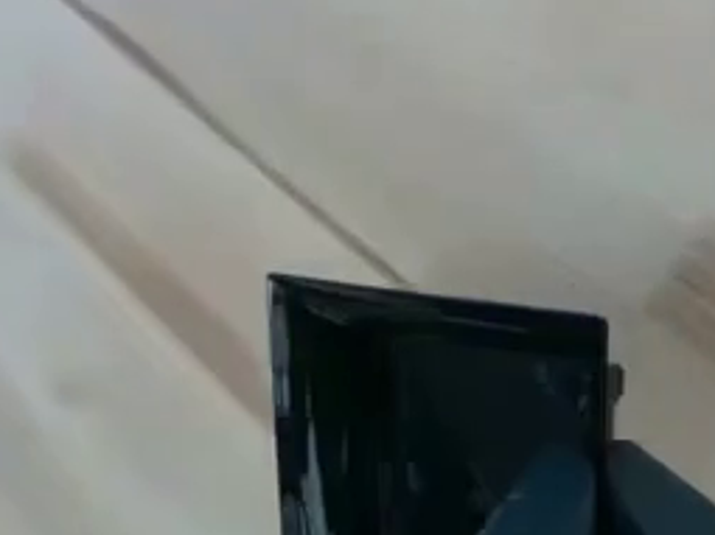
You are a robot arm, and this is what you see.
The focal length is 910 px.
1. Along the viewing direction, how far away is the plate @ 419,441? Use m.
Around 0.13 metres.
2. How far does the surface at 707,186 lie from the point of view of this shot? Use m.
Around 0.13 metres.
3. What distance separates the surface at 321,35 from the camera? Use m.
Around 0.18 metres.
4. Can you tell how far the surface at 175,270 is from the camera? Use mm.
Around 213 millimetres.
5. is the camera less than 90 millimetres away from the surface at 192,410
No.
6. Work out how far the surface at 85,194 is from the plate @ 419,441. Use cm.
Around 13 centimetres.
